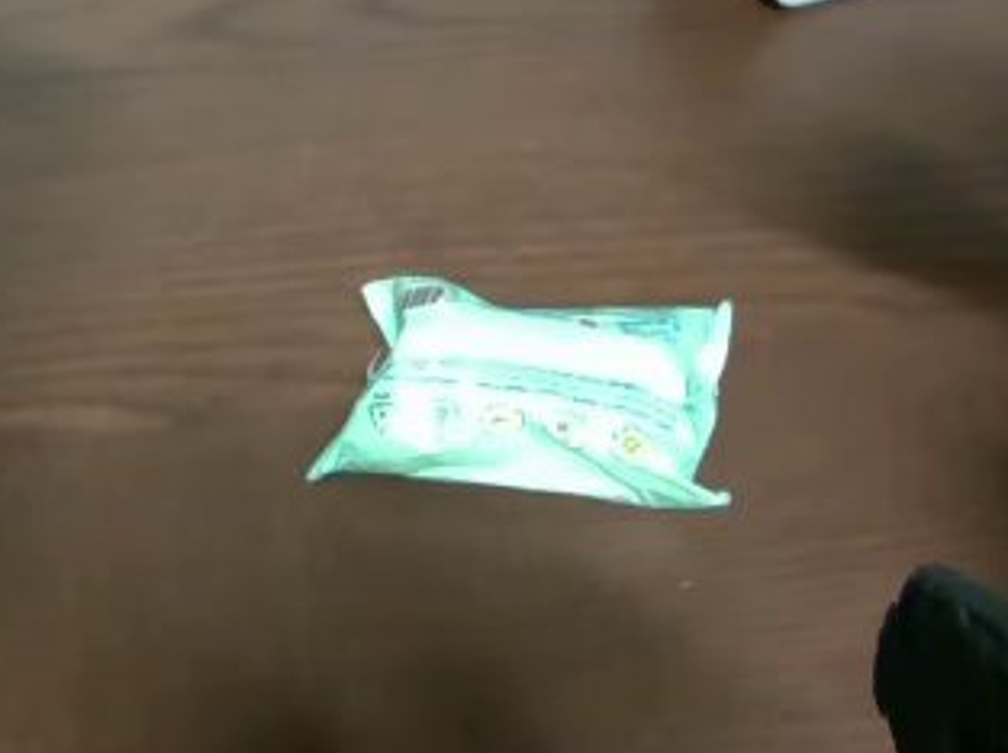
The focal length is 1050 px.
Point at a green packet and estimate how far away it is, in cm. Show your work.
Location: (542, 400)
Edges: (373, 379), (716, 406)
Size in the image = √((716 − 373)² + (406 − 379)²) = 344 px
Actual size ≈ 10.8 cm
Depth = focal length × actual size / size in the image = 1050 × 10.8 / 344 = 33.0 cm
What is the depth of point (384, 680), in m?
0.28
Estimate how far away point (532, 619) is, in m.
0.29
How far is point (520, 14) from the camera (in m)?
0.51
